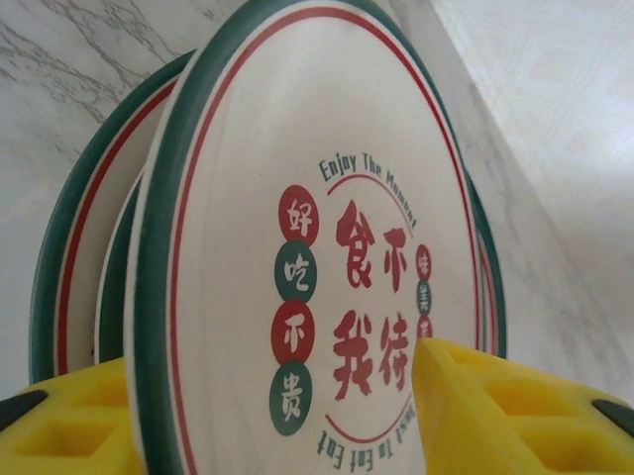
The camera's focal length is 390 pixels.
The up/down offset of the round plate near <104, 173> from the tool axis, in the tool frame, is 4.0 cm up.
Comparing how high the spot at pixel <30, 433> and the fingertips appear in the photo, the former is lower.
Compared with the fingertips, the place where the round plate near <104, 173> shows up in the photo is higher.
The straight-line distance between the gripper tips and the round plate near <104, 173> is 6.9 cm.
